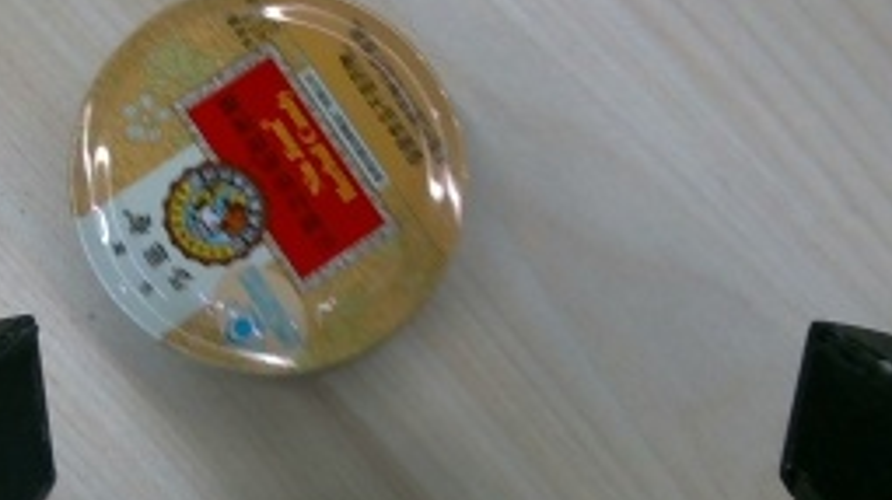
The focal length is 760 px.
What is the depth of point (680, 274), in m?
0.161
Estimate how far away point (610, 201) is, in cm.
16.0
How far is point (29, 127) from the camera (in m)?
0.153
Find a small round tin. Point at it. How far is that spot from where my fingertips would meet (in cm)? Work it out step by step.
Where the fingertips would meet: at (408, 341), depth ≈ 11.2 cm
Small round tin: at (267, 173), depth ≈ 13.0 cm
Forward = object depth − fingertip depth = 13.0 − 11.2 = 1.8 cm
Right of the fingertips ≈ -2.3 cm
Down from the fingertips ≈ -2.8 cm
Distance = √(forward² + right² + down²) = √(1.8² + (-2.3)² + (-2.8)²) = 4.0 cm
